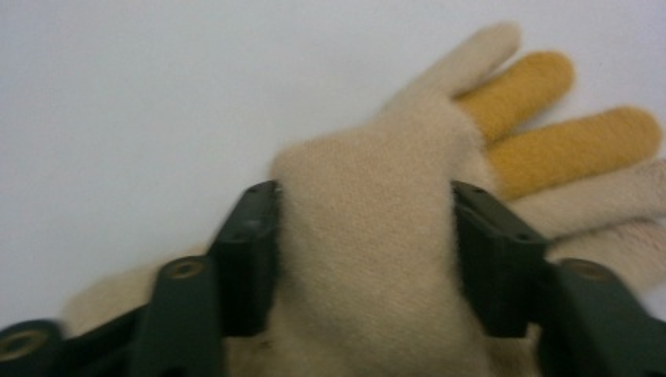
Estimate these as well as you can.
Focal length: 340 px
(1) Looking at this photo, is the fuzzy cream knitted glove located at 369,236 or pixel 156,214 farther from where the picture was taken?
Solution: Pixel 156,214.
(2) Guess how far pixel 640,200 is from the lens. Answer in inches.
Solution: Around 3.7 in.
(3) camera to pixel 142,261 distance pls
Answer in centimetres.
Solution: Around 11.5 cm.
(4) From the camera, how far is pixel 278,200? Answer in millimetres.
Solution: Around 93 mm.
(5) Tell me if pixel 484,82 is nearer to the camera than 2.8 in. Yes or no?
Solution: No.
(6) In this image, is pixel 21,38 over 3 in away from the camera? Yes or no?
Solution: Yes.
